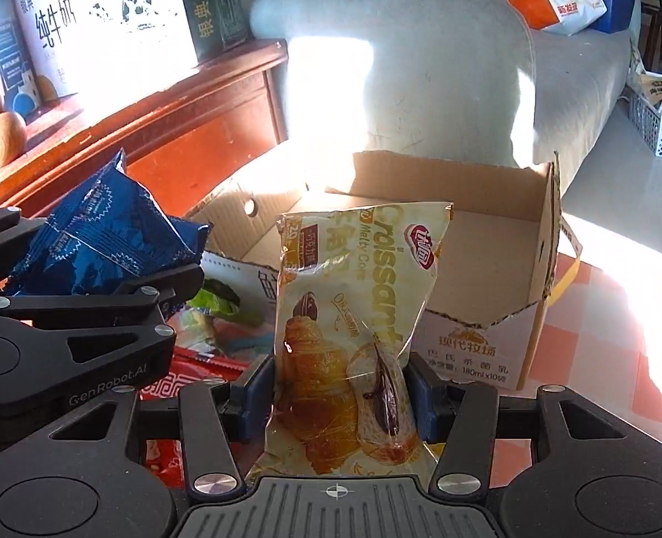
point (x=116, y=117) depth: 13.0 in
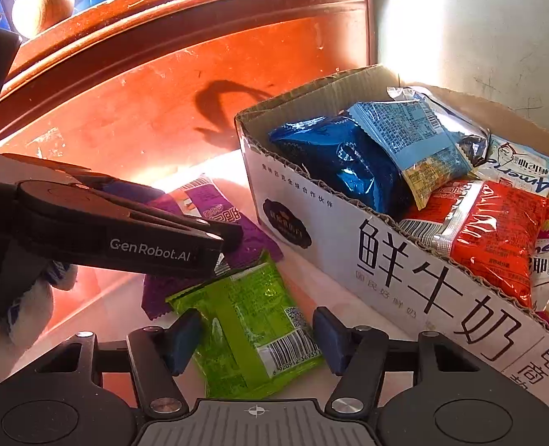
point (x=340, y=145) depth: 6.4 in
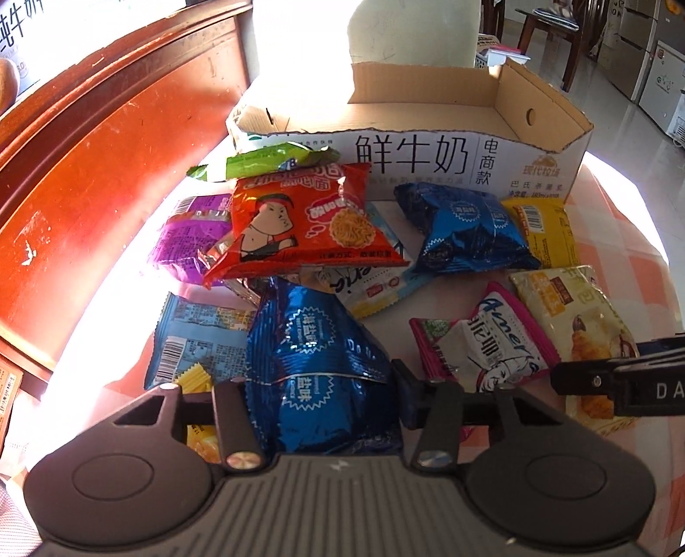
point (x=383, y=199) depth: 10.1 in
